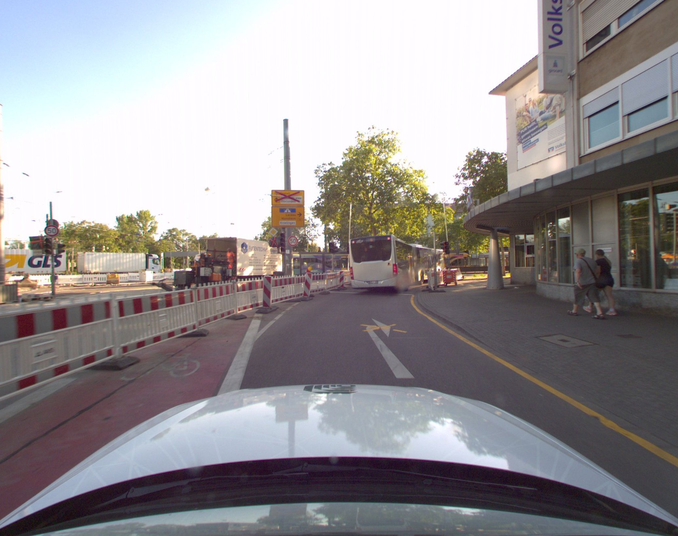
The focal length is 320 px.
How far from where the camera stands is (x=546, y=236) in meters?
11.2

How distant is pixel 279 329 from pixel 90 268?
43523mm

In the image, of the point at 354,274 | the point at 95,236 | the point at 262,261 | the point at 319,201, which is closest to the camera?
the point at 354,274

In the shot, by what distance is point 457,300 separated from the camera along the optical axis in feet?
40.9

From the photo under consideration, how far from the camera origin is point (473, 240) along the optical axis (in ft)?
210

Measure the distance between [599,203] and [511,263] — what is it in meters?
11.3

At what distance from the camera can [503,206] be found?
10.6 meters

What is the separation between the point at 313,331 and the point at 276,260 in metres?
19.0

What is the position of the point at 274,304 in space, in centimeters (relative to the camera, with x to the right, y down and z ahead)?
(-259, 141, 1244)

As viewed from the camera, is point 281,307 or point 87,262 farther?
point 87,262

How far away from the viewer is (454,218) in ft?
215

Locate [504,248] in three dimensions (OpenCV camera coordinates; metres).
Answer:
(15.64, -1.84, 31.02)

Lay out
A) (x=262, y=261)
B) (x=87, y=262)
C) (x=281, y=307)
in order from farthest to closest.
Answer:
(x=87, y=262), (x=262, y=261), (x=281, y=307)

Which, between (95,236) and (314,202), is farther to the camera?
(95,236)

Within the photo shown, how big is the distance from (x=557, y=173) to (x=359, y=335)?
6000mm

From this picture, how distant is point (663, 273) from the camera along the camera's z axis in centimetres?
788

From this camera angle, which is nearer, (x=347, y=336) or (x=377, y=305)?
(x=347, y=336)

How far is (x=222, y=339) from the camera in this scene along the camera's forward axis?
6447 millimetres

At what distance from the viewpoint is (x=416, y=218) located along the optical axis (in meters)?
31.6

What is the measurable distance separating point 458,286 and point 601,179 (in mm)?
13915

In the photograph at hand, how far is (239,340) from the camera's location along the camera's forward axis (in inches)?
253

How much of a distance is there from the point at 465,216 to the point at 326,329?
914 cm

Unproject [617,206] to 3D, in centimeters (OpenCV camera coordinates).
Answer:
(704, -155, 840)
